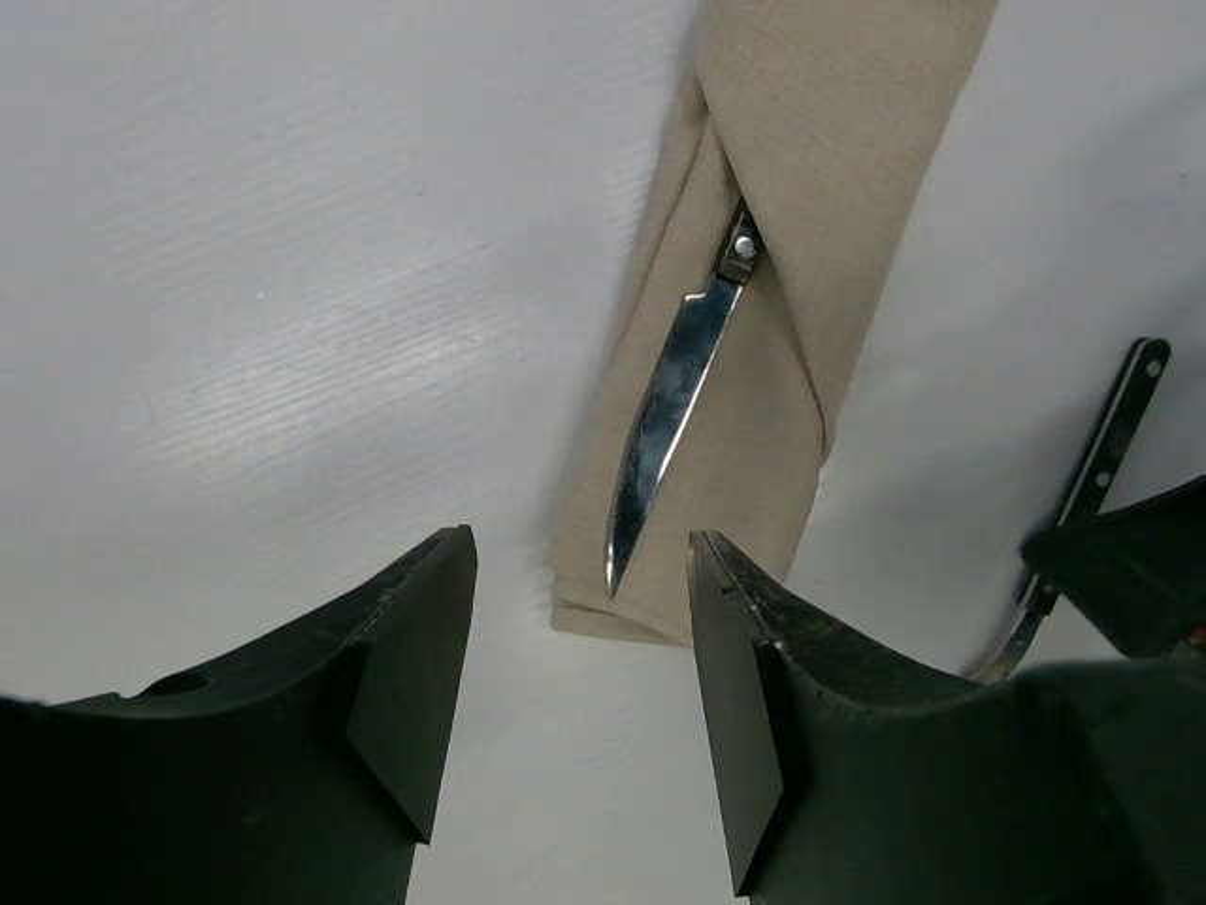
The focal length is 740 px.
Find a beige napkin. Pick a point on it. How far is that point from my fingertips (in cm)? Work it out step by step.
Where the fingertips would meet: at (579, 543), depth: about 14.9 cm
Beige napkin: at (814, 104), depth: about 23.8 cm
Ahead = object depth - fingertip depth = 23.8 - 14.9 = 8.9 cm
Right of the fingertips: about 7.3 cm
Down from the fingertips: about -13.3 cm
Straight-line distance = sqrt(ahead^2 + right^2 + down^2) = sqrt(8.9^2 + 7.3^2 + (-13.3)^2) = 17.6 cm
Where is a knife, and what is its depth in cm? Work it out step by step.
Location: (698, 330)
Edges: (607, 545), (749, 212)
Size in pixels = sqrt((749 - 607)^2 + (545 - 212)^2) = 362 px
True size: about 12.5 cm
Depth = focal length * true size / size in pixels = 740 * 12.5 / 362 = 25.6 cm
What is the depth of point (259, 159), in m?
0.252
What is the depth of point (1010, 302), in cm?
27.9
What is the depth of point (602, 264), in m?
0.267
